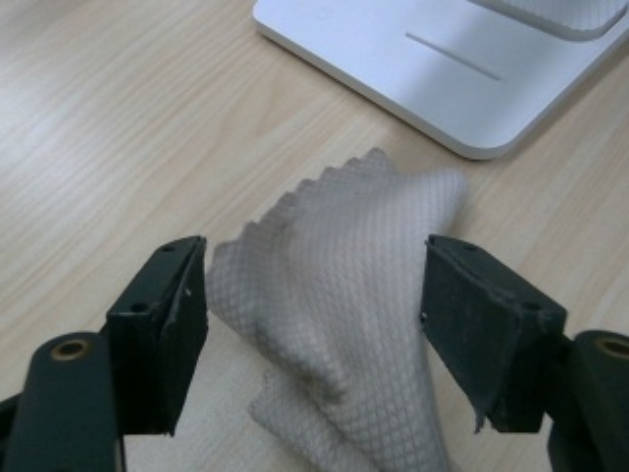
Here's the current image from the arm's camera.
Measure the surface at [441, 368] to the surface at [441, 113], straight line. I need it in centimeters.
Best guess: 11.5 centimeters.
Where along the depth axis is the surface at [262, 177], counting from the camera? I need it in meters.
Depth: 0.205 meters.
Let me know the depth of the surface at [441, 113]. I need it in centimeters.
Roughly 20.1 centimeters.
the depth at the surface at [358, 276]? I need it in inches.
Depth: 5.2 inches.
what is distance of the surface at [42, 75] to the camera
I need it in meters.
Around 0.261 meters.
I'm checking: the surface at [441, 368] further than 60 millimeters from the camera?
yes
